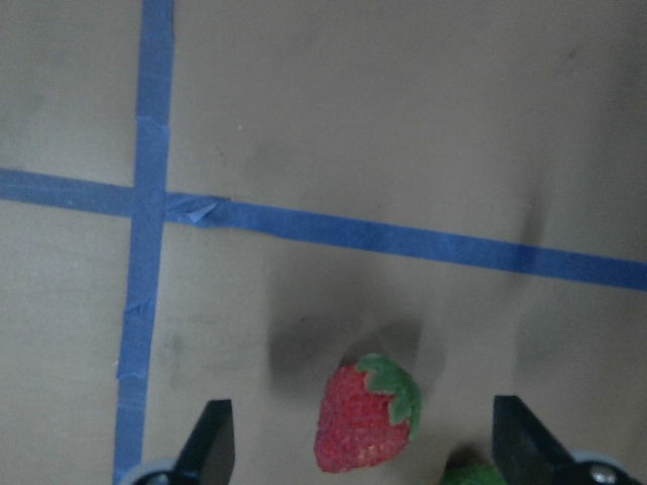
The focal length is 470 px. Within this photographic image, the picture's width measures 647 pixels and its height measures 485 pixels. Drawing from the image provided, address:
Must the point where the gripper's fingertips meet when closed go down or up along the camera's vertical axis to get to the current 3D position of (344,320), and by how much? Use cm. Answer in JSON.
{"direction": "up", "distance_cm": 3.1}

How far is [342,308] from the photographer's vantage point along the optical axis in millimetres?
161

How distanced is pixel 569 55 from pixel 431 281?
3.24 inches

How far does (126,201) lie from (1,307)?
5.8 cm

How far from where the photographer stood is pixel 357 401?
5.71 inches

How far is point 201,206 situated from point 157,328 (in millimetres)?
46

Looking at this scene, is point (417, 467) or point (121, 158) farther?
point (417, 467)

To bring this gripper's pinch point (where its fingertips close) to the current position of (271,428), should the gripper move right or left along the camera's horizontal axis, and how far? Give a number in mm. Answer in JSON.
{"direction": "left", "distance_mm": 32}

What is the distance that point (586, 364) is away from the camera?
170mm

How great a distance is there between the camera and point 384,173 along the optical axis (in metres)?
0.15

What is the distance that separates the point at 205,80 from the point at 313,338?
9.1 centimetres

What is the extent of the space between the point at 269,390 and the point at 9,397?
0.09 metres

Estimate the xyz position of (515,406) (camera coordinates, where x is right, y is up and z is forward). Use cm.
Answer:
(5.6, -4.8, 13.8)

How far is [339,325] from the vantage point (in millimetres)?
163

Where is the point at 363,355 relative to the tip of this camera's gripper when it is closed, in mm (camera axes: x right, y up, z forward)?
(1, 19, 6)

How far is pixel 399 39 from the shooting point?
140 mm

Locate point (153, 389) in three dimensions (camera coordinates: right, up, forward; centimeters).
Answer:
(-6.1, -5.1, 16.6)

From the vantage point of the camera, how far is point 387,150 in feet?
0.49

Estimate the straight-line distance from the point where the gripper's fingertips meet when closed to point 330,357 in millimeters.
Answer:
21

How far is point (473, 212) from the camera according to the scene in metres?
0.15

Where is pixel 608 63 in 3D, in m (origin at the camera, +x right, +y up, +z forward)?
(0.087, 0.056, 0.144)

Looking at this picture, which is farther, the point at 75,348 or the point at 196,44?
the point at 75,348

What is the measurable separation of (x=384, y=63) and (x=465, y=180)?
45 millimetres

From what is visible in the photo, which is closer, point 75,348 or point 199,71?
point 199,71

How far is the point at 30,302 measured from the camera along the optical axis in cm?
15.6
